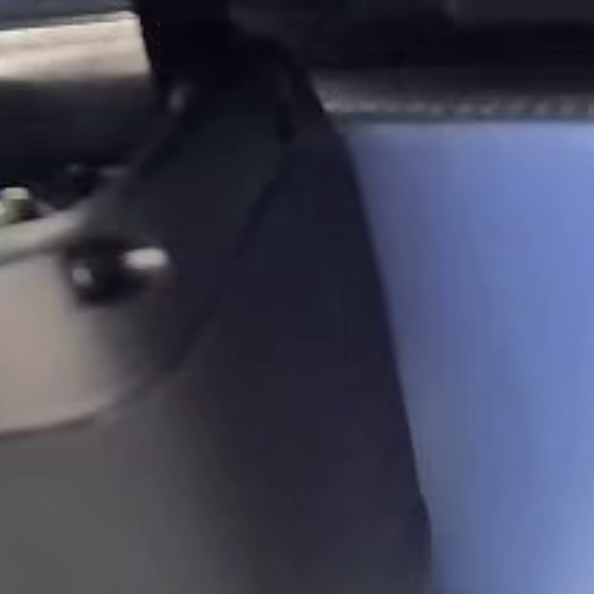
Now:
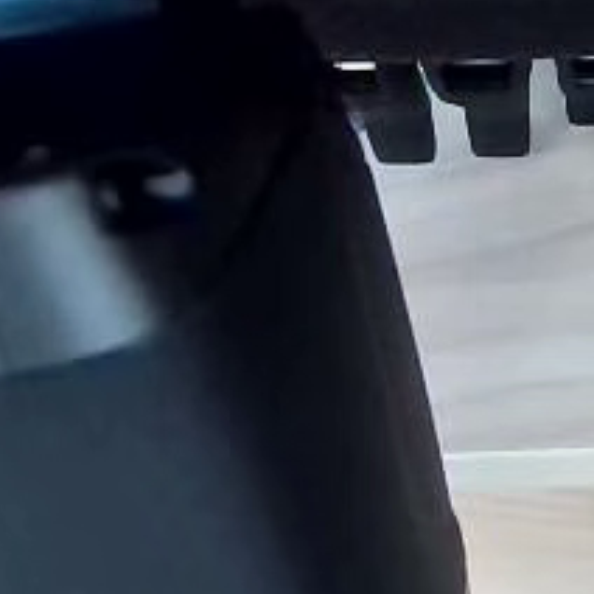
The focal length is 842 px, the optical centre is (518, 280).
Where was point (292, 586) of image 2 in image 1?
on the gripper
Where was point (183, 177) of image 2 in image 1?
on the gripper
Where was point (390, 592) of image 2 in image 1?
on the gripper
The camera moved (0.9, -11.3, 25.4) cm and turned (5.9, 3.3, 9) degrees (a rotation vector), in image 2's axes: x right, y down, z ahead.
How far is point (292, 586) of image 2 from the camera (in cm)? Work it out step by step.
In image 1: it moves with the camera, so can't triangulate
Estimated depth ≈ 6.1 cm
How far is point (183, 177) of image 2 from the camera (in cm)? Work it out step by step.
In image 1: it moves with the camera, so can't triangulate
Estimated depth ≈ 5.2 cm
